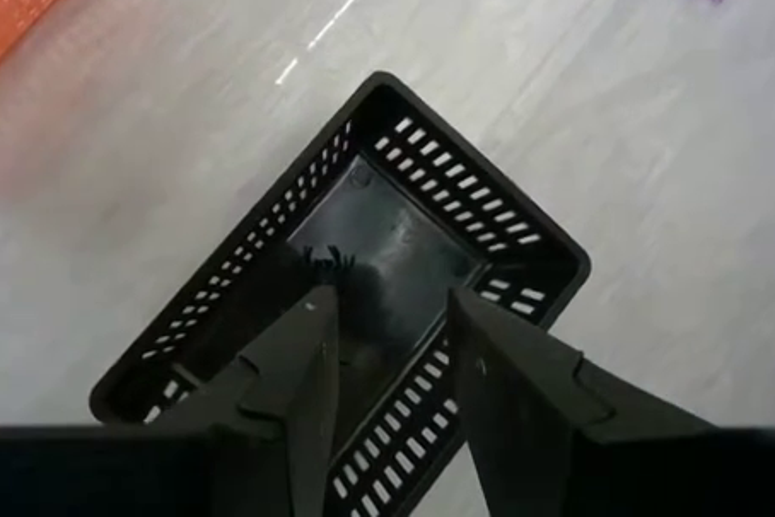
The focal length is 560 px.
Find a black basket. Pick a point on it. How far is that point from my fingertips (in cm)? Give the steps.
Where the fingertips would meet: pixel (395, 312), depth ~ 11.0 cm
Black basket: pixel (395, 219), depth ~ 25.4 cm
Forward = object depth - fingertip depth = 25.4 - 11.0 = 14.4 cm
Right of the fingertips ~ 1.3 cm
Down from the fingertips ~ -1.7 cm
Straight-line distance = sqrt(forward**2 + right**2 + down**2) = sqrt(14.4**2 + 1.3**2 + (-1.7)**2) = 14.6 cm
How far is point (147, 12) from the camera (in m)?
0.244
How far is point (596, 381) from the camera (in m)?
0.069
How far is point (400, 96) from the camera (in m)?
0.203
